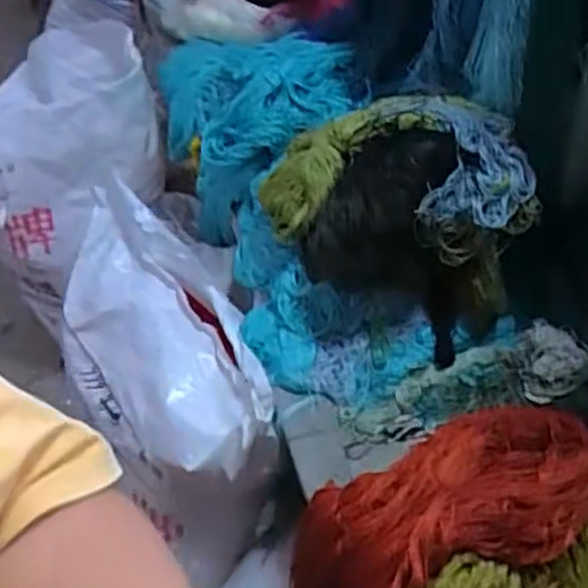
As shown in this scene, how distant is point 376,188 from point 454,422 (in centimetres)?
25.8

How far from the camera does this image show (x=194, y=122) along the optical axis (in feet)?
4.011

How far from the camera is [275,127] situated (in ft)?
3.175

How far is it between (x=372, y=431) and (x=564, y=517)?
0.221 m

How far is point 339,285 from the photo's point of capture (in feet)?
2.799

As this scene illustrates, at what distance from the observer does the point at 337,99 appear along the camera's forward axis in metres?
0.991

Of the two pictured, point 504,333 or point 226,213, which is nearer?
point 504,333

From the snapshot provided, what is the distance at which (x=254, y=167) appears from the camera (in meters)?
0.997

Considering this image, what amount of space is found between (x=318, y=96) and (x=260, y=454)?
46.7cm

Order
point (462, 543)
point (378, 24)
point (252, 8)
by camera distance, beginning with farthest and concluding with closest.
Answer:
point (252, 8) → point (378, 24) → point (462, 543)

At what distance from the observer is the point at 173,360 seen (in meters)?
0.960

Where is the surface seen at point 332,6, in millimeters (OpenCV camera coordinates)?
(59, -441, 1124)

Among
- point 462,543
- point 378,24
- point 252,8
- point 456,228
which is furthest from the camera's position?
point 252,8

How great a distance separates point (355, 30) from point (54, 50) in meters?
0.621

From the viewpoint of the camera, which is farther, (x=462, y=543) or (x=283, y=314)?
(x=283, y=314)

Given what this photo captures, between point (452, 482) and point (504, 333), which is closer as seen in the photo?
point (452, 482)

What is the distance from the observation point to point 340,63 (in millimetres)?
998

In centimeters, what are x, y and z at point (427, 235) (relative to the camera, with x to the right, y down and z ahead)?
(14.0, -6.1, 76.4)

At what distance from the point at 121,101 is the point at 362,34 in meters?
0.457

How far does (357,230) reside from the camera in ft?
2.632

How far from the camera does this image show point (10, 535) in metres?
0.278

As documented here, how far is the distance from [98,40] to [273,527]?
92.9cm

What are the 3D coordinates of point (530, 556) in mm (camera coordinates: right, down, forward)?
(221, 245, 687)
